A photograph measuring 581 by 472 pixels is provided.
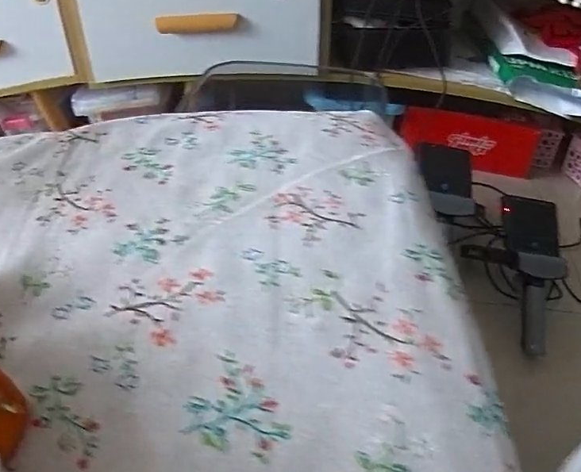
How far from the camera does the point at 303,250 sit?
0.919 feet

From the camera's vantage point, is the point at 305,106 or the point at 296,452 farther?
the point at 305,106

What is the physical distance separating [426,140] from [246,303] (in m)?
0.740

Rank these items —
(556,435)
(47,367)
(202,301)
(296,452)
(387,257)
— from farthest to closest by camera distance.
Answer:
(556,435) → (387,257) → (202,301) → (47,367) → (296,452)

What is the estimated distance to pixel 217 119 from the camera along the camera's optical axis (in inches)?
15.31

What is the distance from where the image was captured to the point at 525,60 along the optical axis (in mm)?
753

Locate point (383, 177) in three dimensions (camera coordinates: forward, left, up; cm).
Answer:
(33.7, -6.5, 4.3)

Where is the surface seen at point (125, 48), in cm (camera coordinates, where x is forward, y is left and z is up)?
(71.4, 24.6, 31.2)

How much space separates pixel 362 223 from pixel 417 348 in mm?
93

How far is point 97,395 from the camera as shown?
207 millimetres

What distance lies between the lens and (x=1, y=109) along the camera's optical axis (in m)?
0.855

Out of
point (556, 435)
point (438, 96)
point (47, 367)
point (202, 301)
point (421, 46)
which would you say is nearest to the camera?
point (47, 367)

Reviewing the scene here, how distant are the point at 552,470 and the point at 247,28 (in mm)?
732

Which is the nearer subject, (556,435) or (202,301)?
(202,301)

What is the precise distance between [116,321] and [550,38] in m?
0.908

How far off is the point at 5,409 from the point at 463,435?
0.210m

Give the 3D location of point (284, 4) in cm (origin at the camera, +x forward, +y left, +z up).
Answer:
(67.2, 0.0, 34.9)

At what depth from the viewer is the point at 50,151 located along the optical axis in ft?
1.168

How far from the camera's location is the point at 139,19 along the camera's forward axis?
0.681m

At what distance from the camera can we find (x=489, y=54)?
0.796 meters

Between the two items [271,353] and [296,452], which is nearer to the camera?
[296,452]

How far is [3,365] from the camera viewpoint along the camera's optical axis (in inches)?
8.56

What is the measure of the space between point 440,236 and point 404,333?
0.091 m
